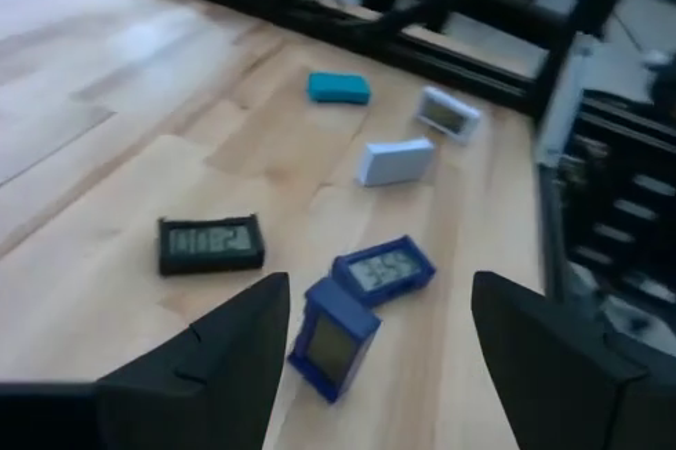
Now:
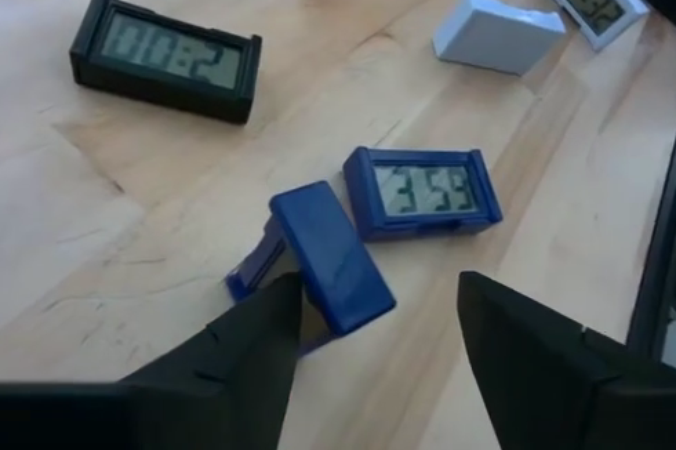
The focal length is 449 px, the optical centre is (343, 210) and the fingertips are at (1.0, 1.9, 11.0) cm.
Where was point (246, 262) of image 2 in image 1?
[297, 340]
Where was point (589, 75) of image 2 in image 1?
[464, 162]
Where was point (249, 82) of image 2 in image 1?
[258, 241]
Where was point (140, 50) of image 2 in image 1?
[191, 245]
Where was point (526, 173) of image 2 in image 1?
[445, 238]
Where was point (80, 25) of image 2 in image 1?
[154, 243]
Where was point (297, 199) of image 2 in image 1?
[318, 289]
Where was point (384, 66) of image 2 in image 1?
[332, 203]
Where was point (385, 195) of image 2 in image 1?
[360, 279]
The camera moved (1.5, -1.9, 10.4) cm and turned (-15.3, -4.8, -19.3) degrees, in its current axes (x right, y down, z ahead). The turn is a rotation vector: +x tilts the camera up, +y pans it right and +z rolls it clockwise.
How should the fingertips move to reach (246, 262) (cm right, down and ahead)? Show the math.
Same point in image 1: (297, 340)
Lens distortion: small
Corrected for the turn = (297, 340) rotated by (15.3, 4.8, 19.3) degrees = (316, 203)
Disparity in x = 316 - 246 = 70 px
Pixels from centre = 316 - 343 = -27 px
Depth = (focal length * move right - pixels from centre * move ahead) / disparity = (449 * 1.5 - (-27) * 10.4) / 70 = (673.5 - (-280.8)) / 70 = 954.3 / 70 = 13.6 cm
Right of the camera = (x - centre x) * depth / focal length = (246 - 343) * 13.6 / 449 = -2.9 cm
Down from the camera = (y - centre y) * depth / focal length = (262 - 210) * 13.6 / 449 = 1.6 cm
From the fingertips = (right, down, depth) - fingertips = (-2.9, 1.6, 13.6) - (1.0, 1.9, 11.0) = (-3.9, -0.3, 2.6) cm
If I closed now, would that point be between the fingertips? no
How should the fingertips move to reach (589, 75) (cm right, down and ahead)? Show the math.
Same point in image 1: (464, 162)
Lens distortion: too large to triangulate
Depth ≈ 29.2 cm
Right of the camera ≈ 16.2 cm
Down from the camera ≈ -8.9 cm
From the fingertips = (right, down, depth) - fingertips = (16.2, -8.9, 29.2) - (1.0, 1.9, 11.0) = (15.2, -10.8, 18.2) cm
If I closed now, would that point be between the fingertips? no
